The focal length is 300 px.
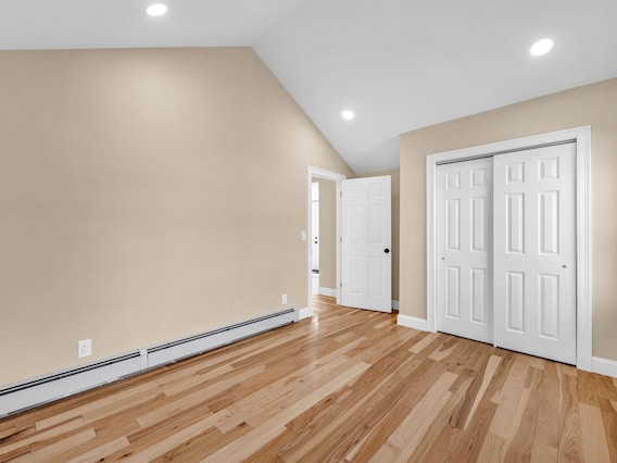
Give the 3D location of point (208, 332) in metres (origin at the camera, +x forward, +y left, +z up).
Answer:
(2.98, 1.00, -1.00)

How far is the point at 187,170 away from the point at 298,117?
5.83 feet

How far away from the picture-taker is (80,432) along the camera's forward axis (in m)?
1.80

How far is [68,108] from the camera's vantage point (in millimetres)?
2219

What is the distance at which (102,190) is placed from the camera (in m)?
2.39

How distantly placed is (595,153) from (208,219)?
3.50 m

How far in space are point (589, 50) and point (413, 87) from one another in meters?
1.34

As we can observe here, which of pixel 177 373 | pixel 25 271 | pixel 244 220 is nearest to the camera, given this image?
pixel 25 271

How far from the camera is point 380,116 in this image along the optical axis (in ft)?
12.4

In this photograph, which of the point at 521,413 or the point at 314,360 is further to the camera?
the point at 314,360

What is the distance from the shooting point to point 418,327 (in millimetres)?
3735

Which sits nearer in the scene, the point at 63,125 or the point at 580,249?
the point at 63,125

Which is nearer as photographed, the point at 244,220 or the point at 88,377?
the point at 88,377

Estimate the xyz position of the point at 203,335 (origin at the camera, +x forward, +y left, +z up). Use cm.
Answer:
(293, 103, -101)

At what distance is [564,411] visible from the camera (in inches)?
83.3

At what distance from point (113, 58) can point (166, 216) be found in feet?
4.48

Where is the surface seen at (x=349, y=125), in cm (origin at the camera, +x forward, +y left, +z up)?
(408, -53, 141)

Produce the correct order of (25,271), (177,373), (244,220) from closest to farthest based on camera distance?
(25,271) < (177,373) < (244,220)

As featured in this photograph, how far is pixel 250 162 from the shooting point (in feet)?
11.4

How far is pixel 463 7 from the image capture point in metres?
2.43

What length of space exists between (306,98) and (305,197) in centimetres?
126

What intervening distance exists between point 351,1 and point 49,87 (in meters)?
2.48

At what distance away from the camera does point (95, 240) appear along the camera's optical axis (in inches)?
92.2
